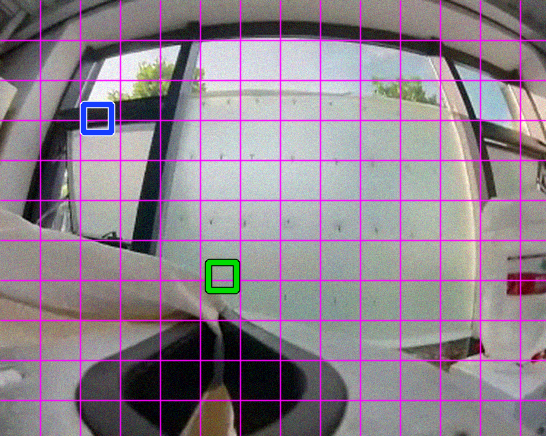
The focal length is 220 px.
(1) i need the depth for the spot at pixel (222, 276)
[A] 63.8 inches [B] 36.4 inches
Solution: [B]
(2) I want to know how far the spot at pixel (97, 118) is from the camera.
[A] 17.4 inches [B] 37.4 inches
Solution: [B]
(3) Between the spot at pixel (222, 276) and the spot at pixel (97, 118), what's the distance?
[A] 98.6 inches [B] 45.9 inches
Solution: [B]
